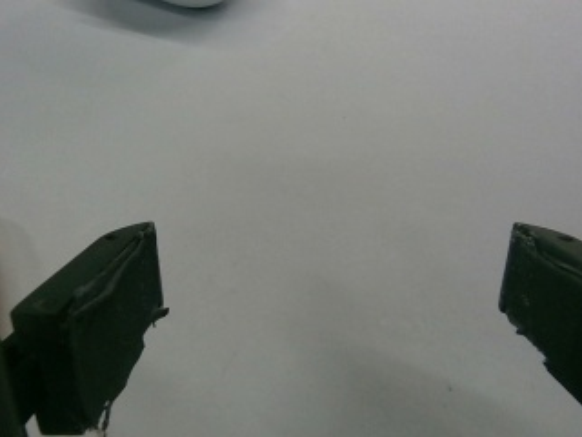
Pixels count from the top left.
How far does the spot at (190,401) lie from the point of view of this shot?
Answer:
5.2 inches
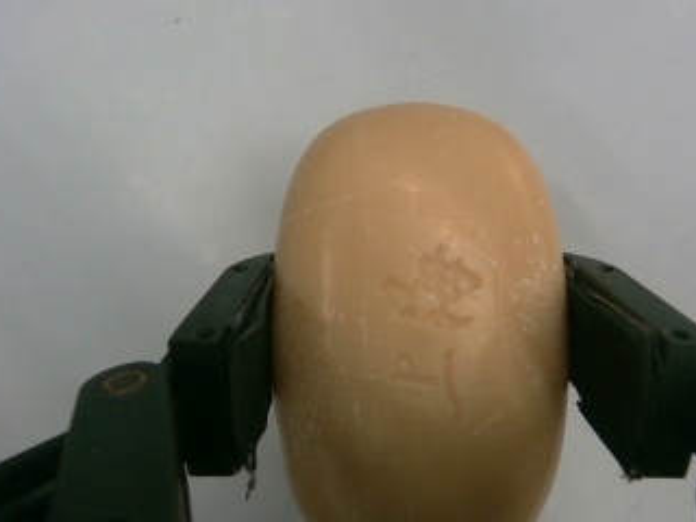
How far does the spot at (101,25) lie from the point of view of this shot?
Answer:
6.3 inches
